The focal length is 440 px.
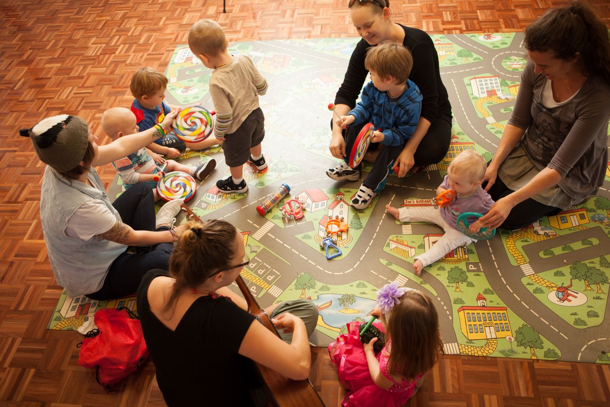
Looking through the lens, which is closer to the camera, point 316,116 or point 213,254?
point 213,254

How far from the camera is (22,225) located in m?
2.97

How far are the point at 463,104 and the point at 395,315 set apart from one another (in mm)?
2210

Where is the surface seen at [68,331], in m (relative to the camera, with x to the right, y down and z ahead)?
(-1.32, 0.71, 2.44)

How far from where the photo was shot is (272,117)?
11.4ft

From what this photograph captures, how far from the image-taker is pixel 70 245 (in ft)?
7.06

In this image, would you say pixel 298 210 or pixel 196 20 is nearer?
pixel 298 210

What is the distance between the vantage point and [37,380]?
2262 mm

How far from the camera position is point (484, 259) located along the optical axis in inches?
98.1

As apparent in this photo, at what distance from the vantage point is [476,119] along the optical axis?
3.25m

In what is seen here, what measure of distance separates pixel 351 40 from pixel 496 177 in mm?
2043

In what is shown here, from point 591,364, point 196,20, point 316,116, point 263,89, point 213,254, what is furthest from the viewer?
point 196,20

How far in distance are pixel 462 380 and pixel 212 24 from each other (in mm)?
2228

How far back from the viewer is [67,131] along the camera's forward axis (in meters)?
1.90

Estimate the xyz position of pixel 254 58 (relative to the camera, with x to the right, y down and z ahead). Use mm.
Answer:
(-459, -1307, 3963)

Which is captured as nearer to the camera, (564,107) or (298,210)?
(564,107)

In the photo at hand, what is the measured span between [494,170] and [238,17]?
3.12 metres

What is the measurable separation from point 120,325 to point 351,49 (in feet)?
9.51

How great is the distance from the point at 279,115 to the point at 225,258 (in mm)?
2127

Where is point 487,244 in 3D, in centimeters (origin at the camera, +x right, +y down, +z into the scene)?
(107, 24, 256)

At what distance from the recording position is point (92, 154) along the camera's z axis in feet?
6.68

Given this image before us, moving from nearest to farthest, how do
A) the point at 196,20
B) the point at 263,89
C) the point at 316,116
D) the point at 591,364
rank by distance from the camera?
the point at 591,364 < the point at 263,89 < the point at 316,116 < the point at 196,20

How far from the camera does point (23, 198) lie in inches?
124
